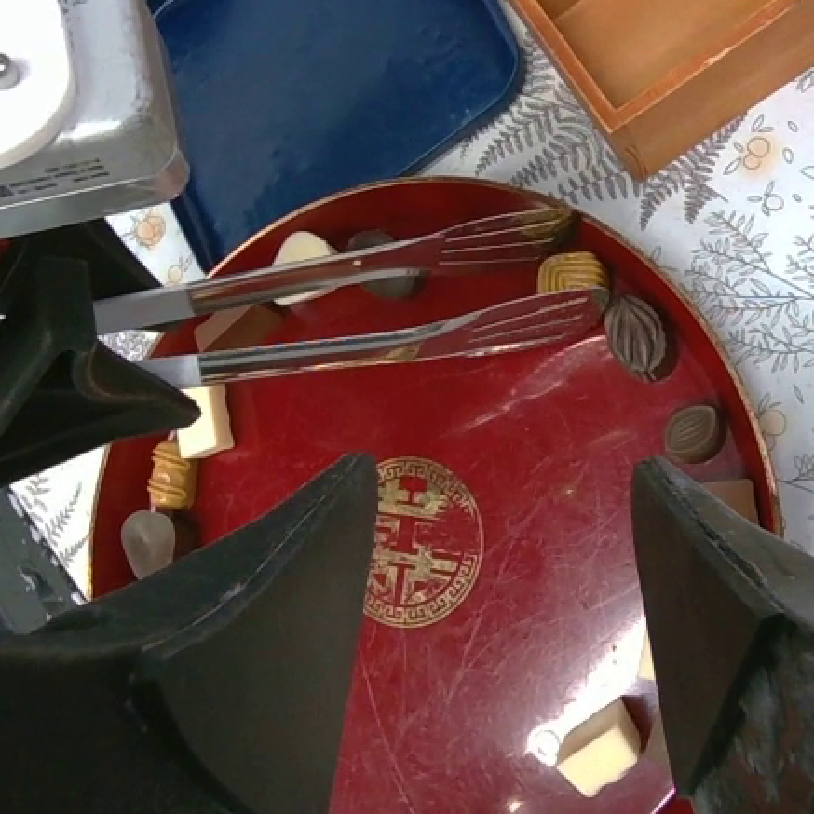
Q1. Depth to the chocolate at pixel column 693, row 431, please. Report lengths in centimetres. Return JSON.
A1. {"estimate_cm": 29.2}

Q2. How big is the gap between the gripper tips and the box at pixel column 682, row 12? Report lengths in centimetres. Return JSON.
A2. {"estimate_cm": 26.0}

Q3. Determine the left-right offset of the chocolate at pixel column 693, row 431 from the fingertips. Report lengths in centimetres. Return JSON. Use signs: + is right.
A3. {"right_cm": 6.8}

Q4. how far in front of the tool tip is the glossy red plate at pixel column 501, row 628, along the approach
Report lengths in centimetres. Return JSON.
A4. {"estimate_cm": 4.5}

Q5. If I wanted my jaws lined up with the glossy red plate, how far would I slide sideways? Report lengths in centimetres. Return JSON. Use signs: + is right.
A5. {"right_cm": -0.1}

